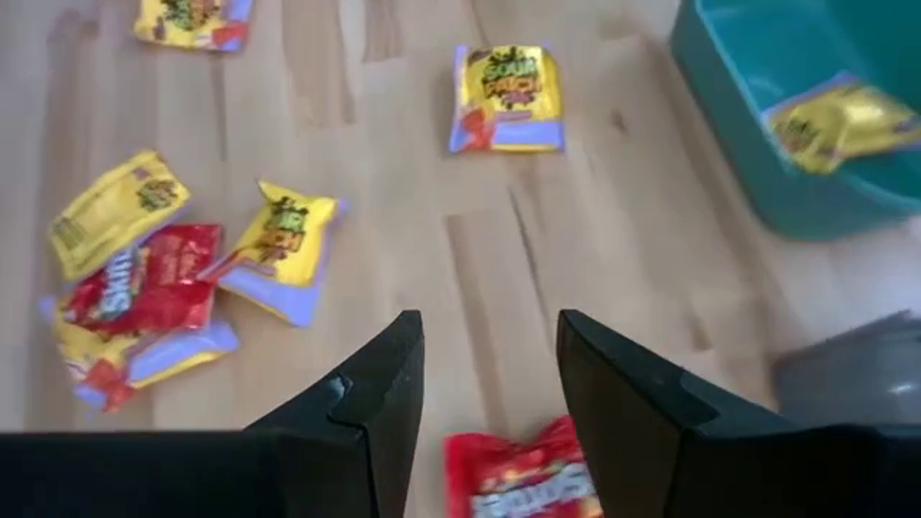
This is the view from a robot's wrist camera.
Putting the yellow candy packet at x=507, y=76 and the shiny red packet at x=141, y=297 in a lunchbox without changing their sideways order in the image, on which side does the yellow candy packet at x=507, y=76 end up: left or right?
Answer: right
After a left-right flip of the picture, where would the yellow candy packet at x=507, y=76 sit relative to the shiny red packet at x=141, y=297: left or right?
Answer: left
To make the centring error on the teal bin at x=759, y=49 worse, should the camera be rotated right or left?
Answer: left
